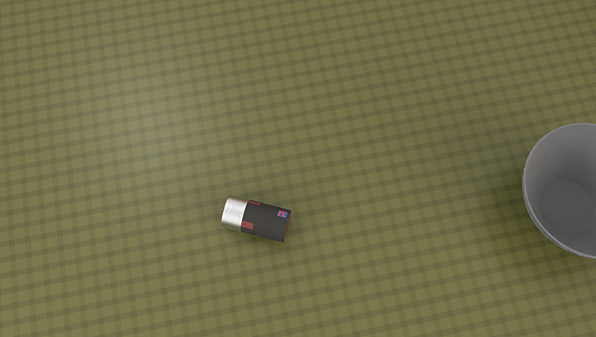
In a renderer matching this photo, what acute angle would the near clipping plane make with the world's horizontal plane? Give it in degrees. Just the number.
19
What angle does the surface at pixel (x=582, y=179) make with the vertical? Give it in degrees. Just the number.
41
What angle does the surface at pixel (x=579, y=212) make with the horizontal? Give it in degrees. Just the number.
0
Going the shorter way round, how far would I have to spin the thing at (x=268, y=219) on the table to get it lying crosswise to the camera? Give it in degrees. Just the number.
15
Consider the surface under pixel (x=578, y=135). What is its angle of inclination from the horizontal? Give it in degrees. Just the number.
67
